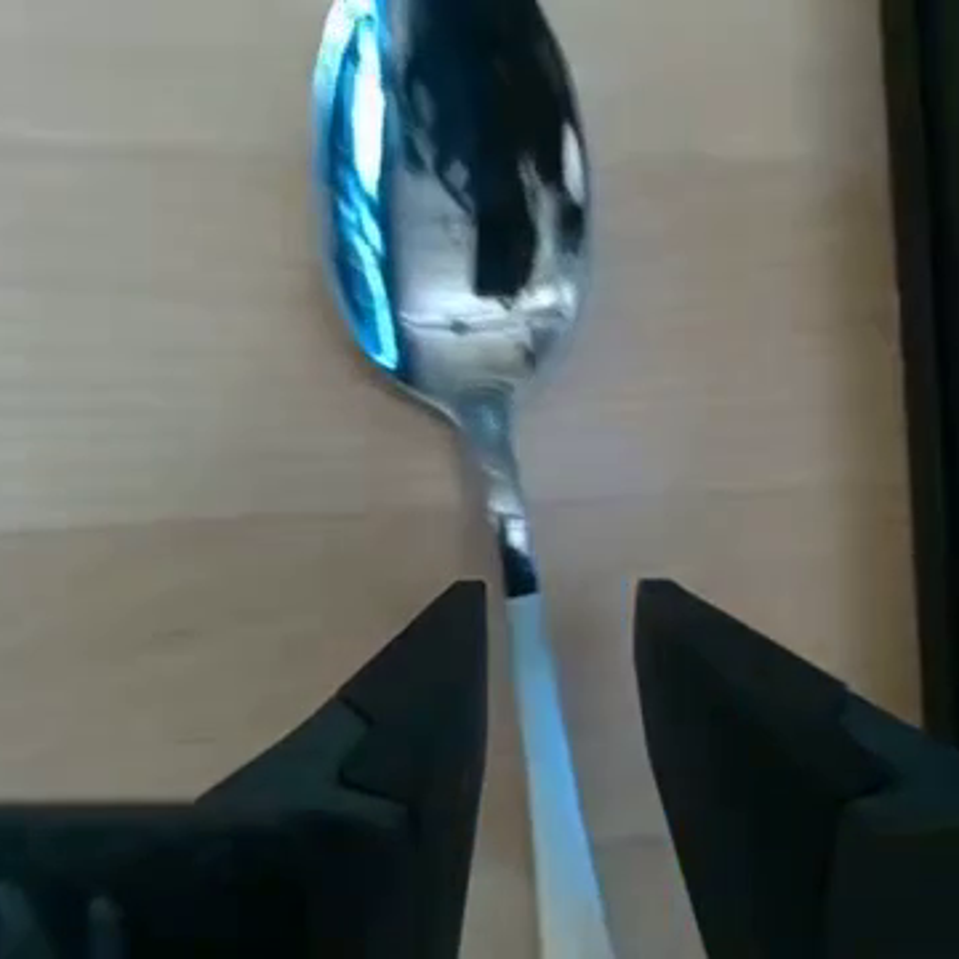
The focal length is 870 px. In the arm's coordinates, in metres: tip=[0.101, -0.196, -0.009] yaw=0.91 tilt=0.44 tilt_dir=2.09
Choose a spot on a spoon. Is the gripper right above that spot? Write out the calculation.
Spoon: pixel (451, 198)
Where the gripper would land: (555, 612)
Gap right in the picture ~ -0.017 m
Gap up in the picture ~ 0.056 m
Picture right, in the arm's axes = (cos(yaw), sin(yaw)) = (cos(0.91), sin(0.91)) = (0.614, 0.790)
Picture up, in the arm's axes = (-sin(yaw), cos(yaw)) = (-0.790, 0.614)
Move = gap right * picture right + gap up * picture up = -0.017 * (0.614, 0.790) + 0.056 * (-0.790, 0.614) = (-0.055, 0.021) m
Target = tip + move = (0.101, -0.196) + (-0.055, 0.021) = (0.046, -0.175) m
Length of the move = sqrt((-0.055)**2 + 0.021**2) = 0.059 m
Lined up (within 0.02 m)? 0.059 >= 0.02, so no
